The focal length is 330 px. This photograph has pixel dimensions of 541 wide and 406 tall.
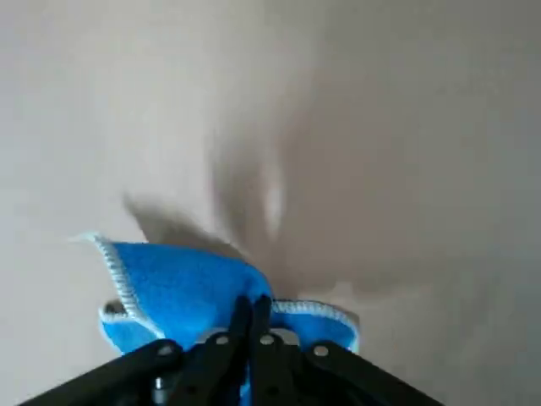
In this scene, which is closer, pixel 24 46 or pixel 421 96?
pixel 421 96

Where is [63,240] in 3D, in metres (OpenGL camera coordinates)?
(-0.110, -0.017, -0.172)

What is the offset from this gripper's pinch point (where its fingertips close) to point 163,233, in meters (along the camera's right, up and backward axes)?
(-0.043, 0.039, 0.000)

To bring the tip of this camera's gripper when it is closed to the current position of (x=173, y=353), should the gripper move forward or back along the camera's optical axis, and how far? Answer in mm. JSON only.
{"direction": "back", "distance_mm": 54}

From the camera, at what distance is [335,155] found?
12.5cm

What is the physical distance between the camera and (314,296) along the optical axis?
153 millimetres

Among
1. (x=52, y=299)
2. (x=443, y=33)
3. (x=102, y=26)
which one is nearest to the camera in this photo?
(x=443, y=33)

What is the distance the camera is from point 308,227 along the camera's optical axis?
0.140 meters

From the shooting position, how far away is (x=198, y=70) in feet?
0.404

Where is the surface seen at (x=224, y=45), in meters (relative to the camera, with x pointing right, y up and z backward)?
(-0.017, 0.059, -0.118)

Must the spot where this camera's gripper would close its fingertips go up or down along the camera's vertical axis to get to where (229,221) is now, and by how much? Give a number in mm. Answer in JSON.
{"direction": "up", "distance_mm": 45}

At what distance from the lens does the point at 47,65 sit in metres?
0.135

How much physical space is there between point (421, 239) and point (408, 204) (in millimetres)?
16

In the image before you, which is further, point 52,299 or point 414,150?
point 52,299

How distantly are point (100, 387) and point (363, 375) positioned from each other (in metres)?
0.071

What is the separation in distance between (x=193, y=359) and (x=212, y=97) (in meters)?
0.092

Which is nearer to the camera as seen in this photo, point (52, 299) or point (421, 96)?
point (421, 96)

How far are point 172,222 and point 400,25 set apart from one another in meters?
0.120

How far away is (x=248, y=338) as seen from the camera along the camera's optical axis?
12.1 centimetres

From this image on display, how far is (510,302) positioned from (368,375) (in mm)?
84

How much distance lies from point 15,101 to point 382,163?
0.160 metres

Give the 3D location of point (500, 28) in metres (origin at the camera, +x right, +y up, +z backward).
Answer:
(0.070, 0.055, -0.099)

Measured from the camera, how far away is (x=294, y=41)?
0.112m

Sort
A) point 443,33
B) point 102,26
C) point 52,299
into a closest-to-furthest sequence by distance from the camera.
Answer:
point 443,33
point 102,26
point 52,299

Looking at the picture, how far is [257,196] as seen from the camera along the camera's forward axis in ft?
0.455

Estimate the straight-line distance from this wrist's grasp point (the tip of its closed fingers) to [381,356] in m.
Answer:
0.066

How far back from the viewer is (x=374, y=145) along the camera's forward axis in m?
0.120
